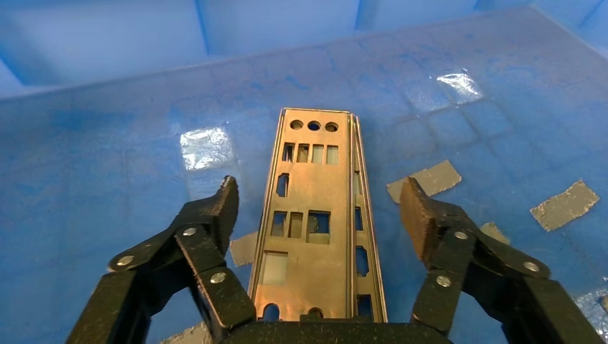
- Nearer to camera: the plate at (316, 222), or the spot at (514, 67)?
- The plate at (316, 222)
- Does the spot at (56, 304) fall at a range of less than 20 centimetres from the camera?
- Yes
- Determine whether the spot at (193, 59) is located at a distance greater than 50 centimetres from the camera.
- No
